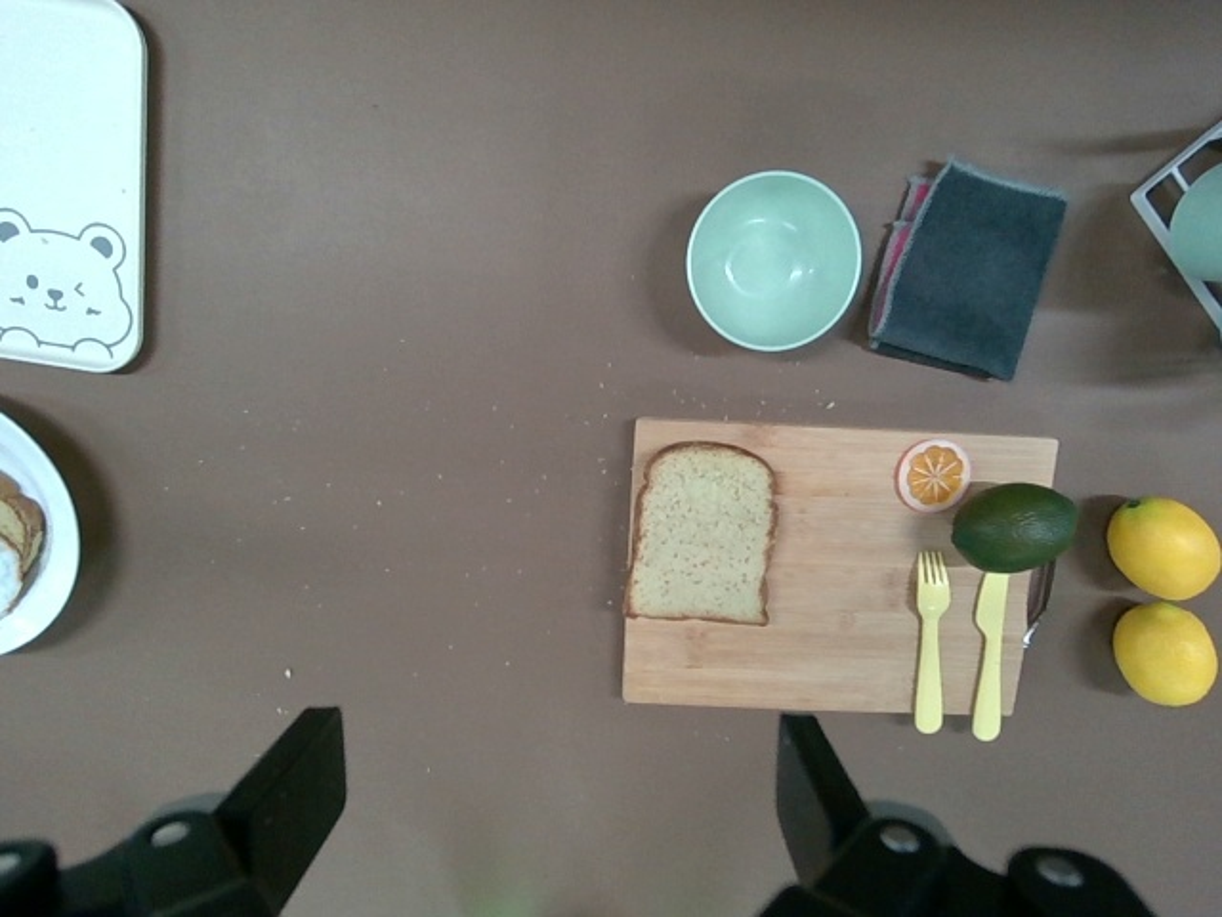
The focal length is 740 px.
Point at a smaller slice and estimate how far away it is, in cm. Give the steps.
Pixel: (707, 501)
Edges: (634, 525), (775, 539)
Size in pixels = √((775 − 634)² + (539 − 525)²) = 142 px
Physical size ≈ 11.1 cm
Distance = focal length × physical size ÷ size in pixels = 740 × 11.1 ÷ 142 = 57.8 cm
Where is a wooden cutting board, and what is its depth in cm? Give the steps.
Pixel: (833, 648)
Edges: (833, 710), (845, 429)
Size in pixels = √((845 − 833)² + (710 − 429)²) = 281 px
Physical size ≈ 23.5 cm
Distance = focal length × physical size ÷ size in pixels = 740 × 23.5 ÷ 281 = 61.9 cm
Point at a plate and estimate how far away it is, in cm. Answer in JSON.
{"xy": [23, 459], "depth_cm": 56.1}
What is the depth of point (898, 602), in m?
0.591
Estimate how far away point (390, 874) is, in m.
0.663
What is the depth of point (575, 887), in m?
0.663
